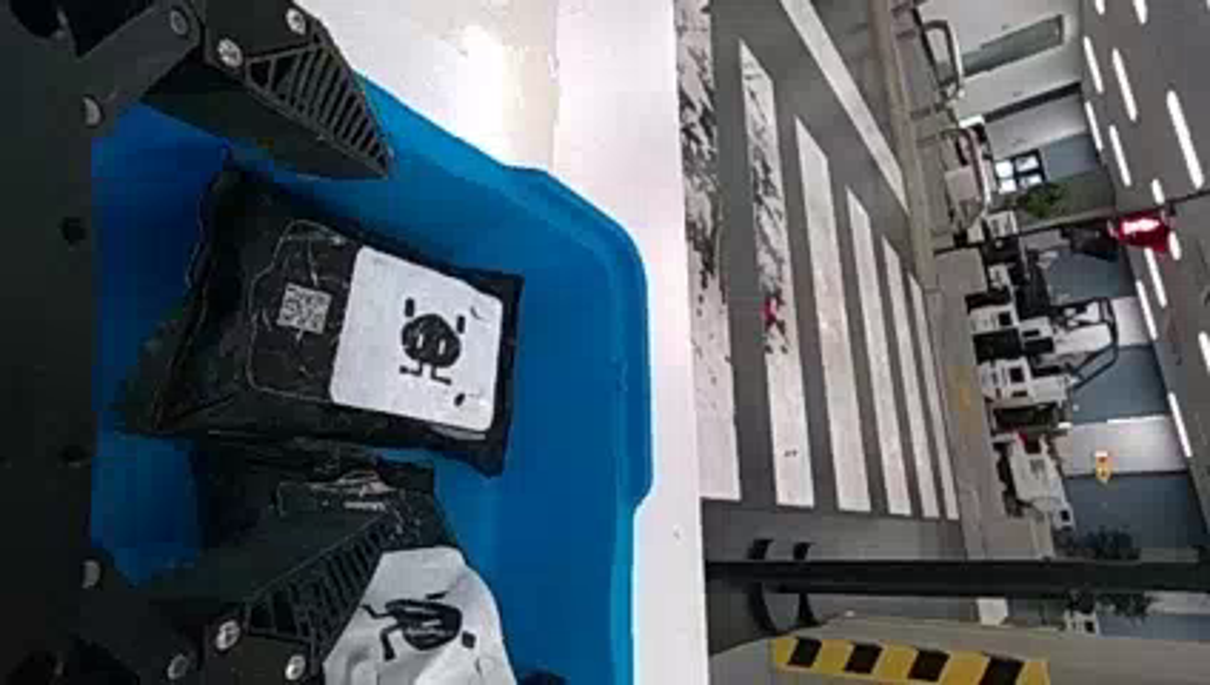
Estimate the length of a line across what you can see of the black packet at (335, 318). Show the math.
True span ≈ 12.0 cm
Endpoints: (187, 301), (516, 340)
Apparent span = √((516 - 187)² + (340 - 301)²) = 331 px
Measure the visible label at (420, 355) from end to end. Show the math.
True span ≈ 5.5 cm
Endpoints: (408, 414), (438, 272)
Apparent span = √((438 - 408)² + (414 - 272)²) = 145 px
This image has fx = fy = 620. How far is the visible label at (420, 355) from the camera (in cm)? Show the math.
Depth = focal length × true span / apparent span = 620 × 5.5 / 145 = 23.5 cm
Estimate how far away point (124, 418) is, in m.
0.175
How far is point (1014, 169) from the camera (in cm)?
659.9
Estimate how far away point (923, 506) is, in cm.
417.2
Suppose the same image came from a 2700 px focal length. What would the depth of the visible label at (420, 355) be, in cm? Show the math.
Depth = focal length × true span / apparent span = 2700 × 5.5 / 145 = 102.4 cm
